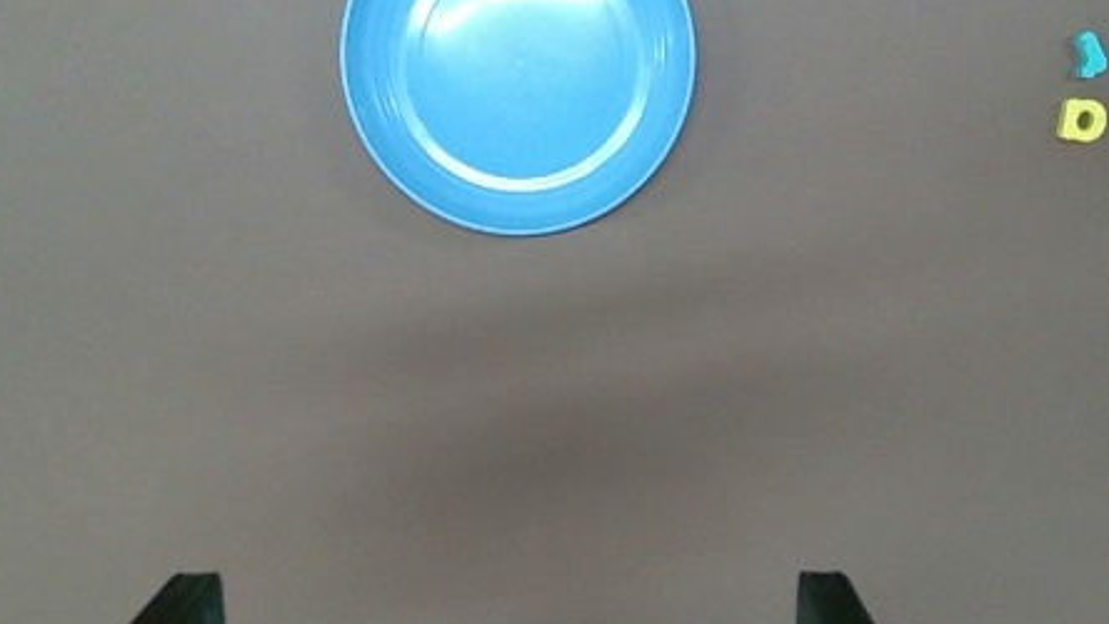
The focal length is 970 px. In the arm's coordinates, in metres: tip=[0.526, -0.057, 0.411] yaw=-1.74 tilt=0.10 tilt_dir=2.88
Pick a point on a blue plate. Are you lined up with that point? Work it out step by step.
Blue plate: pixel (520, 31)
Where the gripper would land: (563, 208)
Gap right in the image ≈ -0.022 m
Gap up in the image ≈ 0.102 m
Image right, in the arm's axes = (cos(yaw), sin(yaw)) = (cos(-1.74), sin(-1.74)) = (-0.168, -0.986)
Image up, in the arm's axes = (-sin(yaw), cos(yaw)) = (0.986, -0.168)
Move = gap right × image right + gap up × image up = -0.022 × (-0.168, -0.986) + 0.102 × (0.986, -0.168) = (0.104, 0.005) m
Target = tip + move = (0.526, -0.057) + (0.104, 0.005) = (0.630, -0.052) m
Distance to move = √(0.104² + 0.005²) = 0.104 m
Lined up (within 0.02 m)? 0.104 ≥ 0.02, so no
